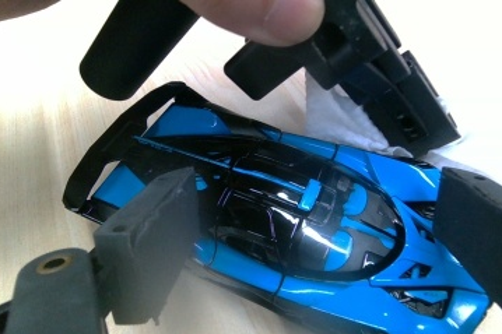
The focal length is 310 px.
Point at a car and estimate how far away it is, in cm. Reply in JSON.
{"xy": [316, 241], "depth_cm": 9.4}
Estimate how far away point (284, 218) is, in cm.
9.4
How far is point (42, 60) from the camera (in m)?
0.220
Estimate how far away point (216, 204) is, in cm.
10.0
